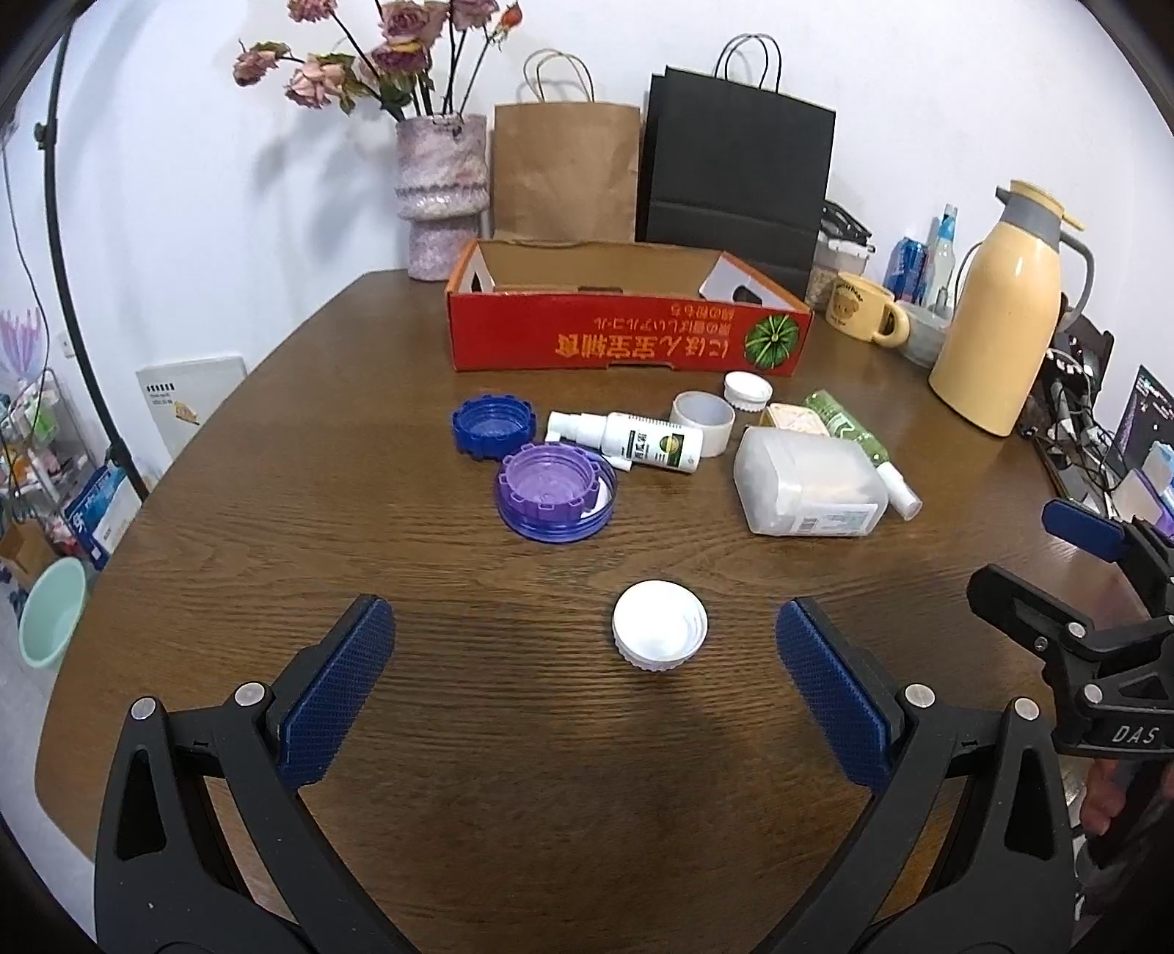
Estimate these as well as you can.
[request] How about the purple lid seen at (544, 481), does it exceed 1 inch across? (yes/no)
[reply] Yes
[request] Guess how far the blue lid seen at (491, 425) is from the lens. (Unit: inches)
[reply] 11.2 inches
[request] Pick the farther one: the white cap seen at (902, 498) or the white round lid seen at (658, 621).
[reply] The white cap
